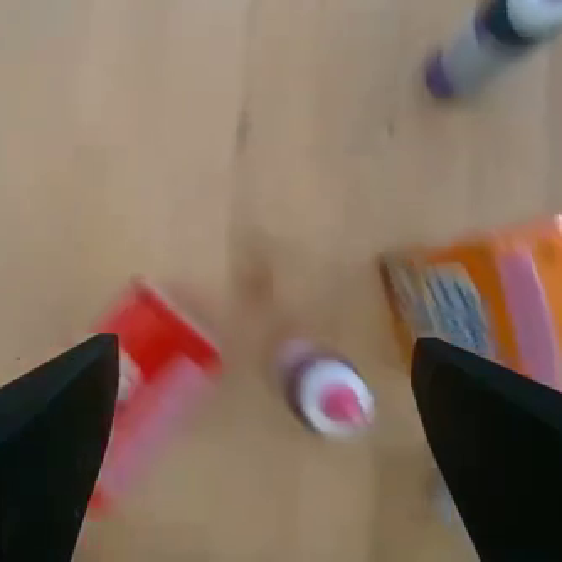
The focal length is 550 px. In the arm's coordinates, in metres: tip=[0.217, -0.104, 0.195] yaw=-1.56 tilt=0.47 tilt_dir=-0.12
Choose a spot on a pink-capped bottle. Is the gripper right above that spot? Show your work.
Pink-capped bottle: pixel (327, 397)
Spot straight below the gripper: (208, 338)
Error right in the picture: about 0.042 m
Error up in the picture: about -0.021 m
Picture right, in the arm's axes = (cos(yaw), sin(yaw)) = (cos(-1.56), sin(-1.56)) = (0.011, -1.000)
Picture up, in the arm's axes = (-sin(yaw), cos(yaw)) = (1.000, 0.011)
Move = error right * picture right + error up * picture up = 0.042 * (0.011, -1.000) + (-0.021) * (1.000, 0.011) = (-0.021, -0.042) m
Target = tip + move = (0.217, -0.104) + (-0.021, -0.042) = (0.196, -0.146) m
Length of the move = sqrt((-0.021)^2 + (-0.042)^2) = 0.047 m
Lined up (within 0.02 m)? 0.047 >= 0.02, so no
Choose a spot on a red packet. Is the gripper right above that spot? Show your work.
Red packet: pixel (150, 379)
Spot straight below the gripper: (208, 338)
Error right in the picture: about -0.026 m
Error up in the picture: about -0.012 m
Picture right, in the arm's axes = (cos(yaw), sin(yaw)) = (cos(-1.56), sin(-1.56)) = (0.011, -1.000)
Picture up, in the arm's axes = (-sin(yaw), cos(yaw)) = (1.000, 0.011)
Move = error right * picture right + error up * picture up = -0.026 * (0.011, -1.000) + (-0.012) * (1.000, 0.011) = (-0.012, 0.026) m
Target = tip + move = (0.217, -0.104) + (-0.012, 0.026) = (0.205, -0.078) m
Length of the move = sqrt((-0.012)^2 + 0.026^2) = 0.029 m
Lined up (within 0.02 m)? 0.029 >= 0.02, so no
